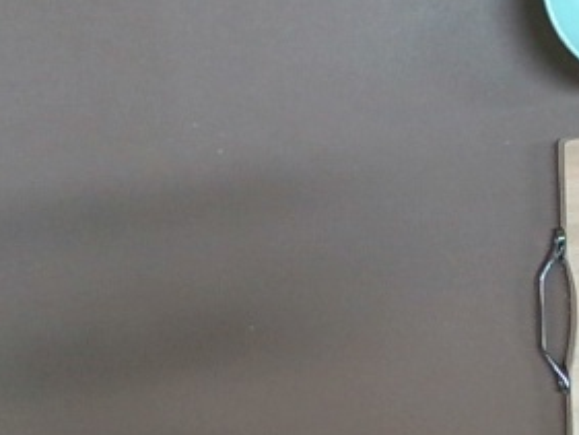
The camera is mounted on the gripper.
depth of the spot at pixel column 569, row 126
Report lengths in centimeters.
Answer: 52.6
Let me check the distance from the spot at pixel column 520, row 46 to the spot at pixel column 569, row 126. Report lengths in centimeters.
Answer: 6.2
how far away is the spot at pixel column 161, row 178 from the camera in this shot
Report lengths in centimeters.
Answer: 55.1
Tell me if the spot at pixel column 81, row 203 is nearer to the camera than 100cm. (yes/no)
Answer: yes
How far is the spot at pixel column 81, row 145 away from the spot at pixel column 81, row 203? Report lengths in centimeters.
Answer: 4.0
From this vantage point, how far off is the spot at pixel column 289, row 240? Report lengths in centimeters.
Answer: 55.3
